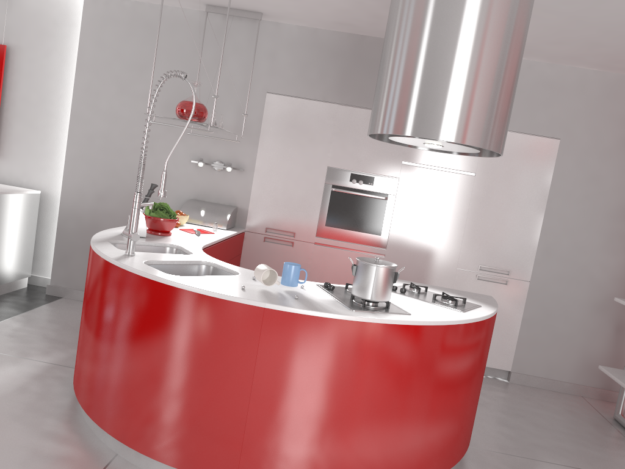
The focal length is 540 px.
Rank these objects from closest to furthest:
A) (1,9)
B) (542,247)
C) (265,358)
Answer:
(265,358) → (542,247) → (1,9)

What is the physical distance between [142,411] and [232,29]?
323 cm

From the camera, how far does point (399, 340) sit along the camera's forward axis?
7.52ft

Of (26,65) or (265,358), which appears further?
(26,65)

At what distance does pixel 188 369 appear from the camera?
226 cm

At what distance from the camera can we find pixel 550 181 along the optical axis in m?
4.35

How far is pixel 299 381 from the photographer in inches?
87.0

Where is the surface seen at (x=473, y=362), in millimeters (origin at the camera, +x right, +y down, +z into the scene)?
(793, 628, 2660)

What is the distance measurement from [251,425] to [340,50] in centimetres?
318

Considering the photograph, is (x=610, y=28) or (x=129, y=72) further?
(x=129, y=72)

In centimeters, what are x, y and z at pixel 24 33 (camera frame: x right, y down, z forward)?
(-256, -179, 481)

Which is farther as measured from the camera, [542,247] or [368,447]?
[542,247]

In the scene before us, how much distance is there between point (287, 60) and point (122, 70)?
1401 millimetres

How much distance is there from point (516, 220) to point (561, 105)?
962 millimetres

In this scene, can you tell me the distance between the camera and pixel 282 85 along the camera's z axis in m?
4.46

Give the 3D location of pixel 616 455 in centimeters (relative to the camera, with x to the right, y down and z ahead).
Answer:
(192, 140, 342)

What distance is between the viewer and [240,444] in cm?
224

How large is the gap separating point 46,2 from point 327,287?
13.0 ft

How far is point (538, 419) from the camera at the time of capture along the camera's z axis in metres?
3.80

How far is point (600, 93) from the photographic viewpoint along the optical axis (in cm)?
426

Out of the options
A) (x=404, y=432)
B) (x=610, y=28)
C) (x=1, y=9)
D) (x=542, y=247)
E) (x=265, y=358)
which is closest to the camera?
(x=265, y=358)

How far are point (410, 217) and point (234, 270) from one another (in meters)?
2.14

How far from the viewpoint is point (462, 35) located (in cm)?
225
